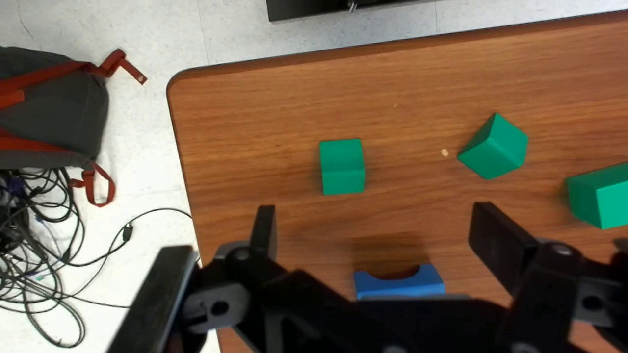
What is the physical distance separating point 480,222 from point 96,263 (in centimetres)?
126.5

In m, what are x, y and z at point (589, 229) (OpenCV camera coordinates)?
(0.205, 0.039, 0.268)

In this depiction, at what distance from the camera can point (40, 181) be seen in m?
1.068

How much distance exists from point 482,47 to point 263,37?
78.3 cm

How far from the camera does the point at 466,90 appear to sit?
9.62 inches

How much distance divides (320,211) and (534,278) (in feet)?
0.615

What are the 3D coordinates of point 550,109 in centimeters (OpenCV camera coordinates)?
(16.2, -4.6, 24.6)

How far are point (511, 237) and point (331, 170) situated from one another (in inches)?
4.93

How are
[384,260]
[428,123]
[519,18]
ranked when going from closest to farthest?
[428,123], [384,260], [519,18]

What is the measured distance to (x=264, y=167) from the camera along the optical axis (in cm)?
26.7

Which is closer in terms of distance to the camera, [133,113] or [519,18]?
[519,18]

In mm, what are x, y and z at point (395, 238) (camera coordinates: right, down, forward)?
(63, 47, 278)

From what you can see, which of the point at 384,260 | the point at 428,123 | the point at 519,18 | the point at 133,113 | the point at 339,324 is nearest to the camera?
the point at 339,324

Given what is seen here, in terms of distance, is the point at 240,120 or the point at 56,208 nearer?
the point at 240,120

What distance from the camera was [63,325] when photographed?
120.1 centimetres

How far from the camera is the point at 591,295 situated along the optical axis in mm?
113

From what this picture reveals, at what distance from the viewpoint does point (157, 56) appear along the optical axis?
954 millimetres

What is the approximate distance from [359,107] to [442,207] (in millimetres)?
98

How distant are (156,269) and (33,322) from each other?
1476 mm

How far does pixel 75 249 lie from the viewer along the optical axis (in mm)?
1127

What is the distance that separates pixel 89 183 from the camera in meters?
1.057

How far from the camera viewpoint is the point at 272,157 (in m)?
0.264
